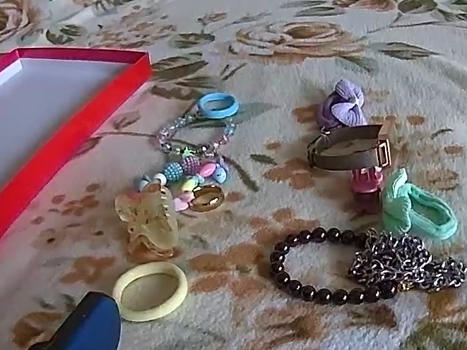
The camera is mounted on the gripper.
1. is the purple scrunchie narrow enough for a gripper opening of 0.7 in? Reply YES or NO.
NO
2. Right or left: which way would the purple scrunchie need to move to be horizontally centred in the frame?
left
